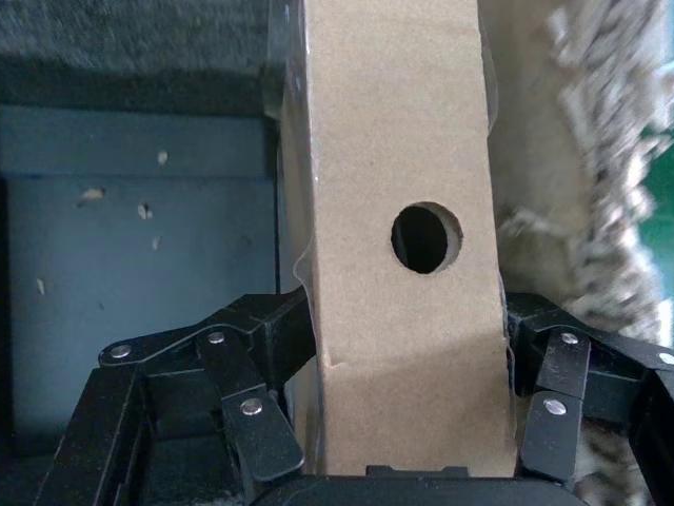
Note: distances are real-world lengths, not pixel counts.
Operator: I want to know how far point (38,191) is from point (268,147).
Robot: It's about 14.1 cm.
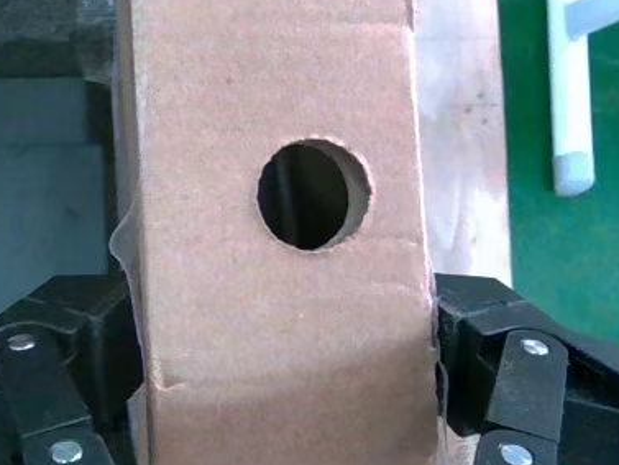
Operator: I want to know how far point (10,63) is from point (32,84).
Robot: It's about 3.1 cm.
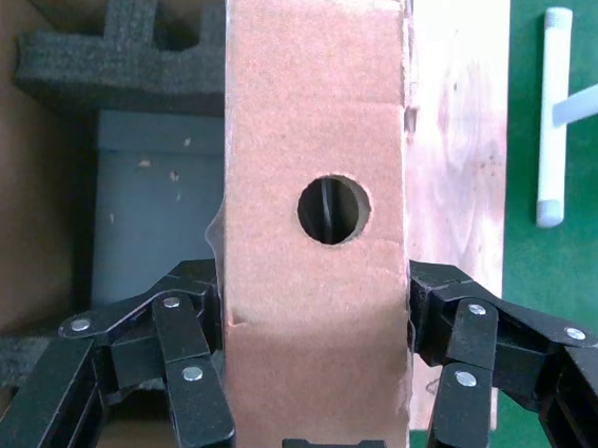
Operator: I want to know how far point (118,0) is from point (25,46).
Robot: It's about 8.9 cm.
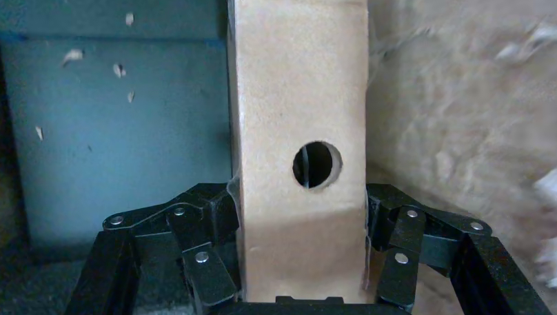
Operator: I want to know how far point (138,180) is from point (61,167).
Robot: It's about 5.5 cm.
